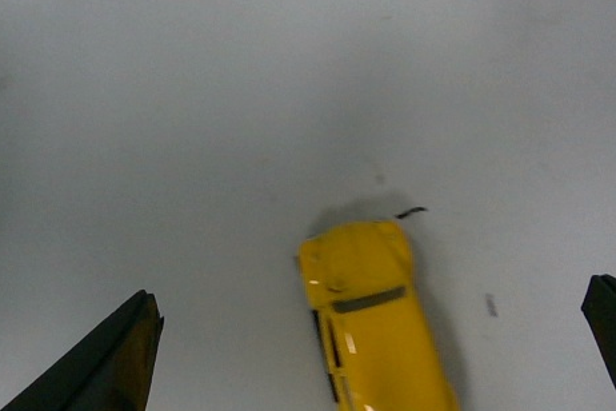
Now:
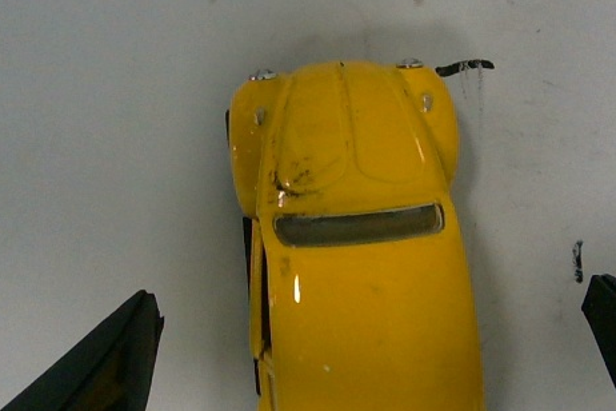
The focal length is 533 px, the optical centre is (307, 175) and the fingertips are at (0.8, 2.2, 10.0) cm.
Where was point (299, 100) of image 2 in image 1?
[332, 246]
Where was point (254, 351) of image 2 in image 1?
[329, 373]
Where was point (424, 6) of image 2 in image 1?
[385, 184]
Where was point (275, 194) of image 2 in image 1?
[328, 293]
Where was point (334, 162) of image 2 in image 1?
[353, 273]
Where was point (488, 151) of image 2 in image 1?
[431, 253]
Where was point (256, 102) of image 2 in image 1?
[311, 250]
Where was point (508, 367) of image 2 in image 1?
[464, 368]
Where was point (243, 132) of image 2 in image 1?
[307, 266]
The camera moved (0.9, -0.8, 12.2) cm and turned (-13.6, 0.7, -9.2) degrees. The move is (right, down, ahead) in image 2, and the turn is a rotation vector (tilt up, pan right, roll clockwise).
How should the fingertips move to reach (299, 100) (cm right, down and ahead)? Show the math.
Same point in image 1: (332, 246)
Lens distortion: small, but the shift is too small to rely on once the turn is undone
Depth ≈ 10.3 cm
Right of the camera = (x - centre x) · depth / focal length = (299 - 307) · 10.3 / 533 = -0.2 cm
Down from the camera = (y - centre y) · depth / focal length = (100 - 175) · 10.3 / 533 = -1.4 cm
From the fingertips = (right, down, depth) - fingertips = (-0.2, -1.4, 10.3) - (0.8, 2.2, 10.0) = (-1.0, -3.6, 0.3) cm
Is that point where the fingertips would close? no
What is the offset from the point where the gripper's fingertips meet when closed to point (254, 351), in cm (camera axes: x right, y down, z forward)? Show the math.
Same point in image 1: (329, 373)
Lens distortion: small
Without the rotation = (329, 373) rotated by (13.6, -0.7, 9.2) degrees = (301, 239)
Shift in y = 239 - 351 = -112 px
Pixels from centre = 239 - 175 = 64 px
Depth = (focal length · move down - pixels from centre · move ahead) / shift = (533 · (-0.8) - 64 · 12.2) / (-112) = (-426.4 - 780.8) / (-112) = -1207.2 / (-112) = 10.8 cm
Right of the camera = (x - centre x) · depth / focal length = (254 - 307) · 10.8 / 533 = -1.1 cm
Down from the camera = (y - centre y) · depth / focal length = (351 - 175) · 10.8 / 533 = 3.6 cm
From the fingertips = (right, down, depth) - fingertips = (-1.1, 3.6, 10.8) - (0.8, 2.2, 10.0) = (-1.9, 1.4, 0.8) cm
Is that point where the fingertips would close? maybe
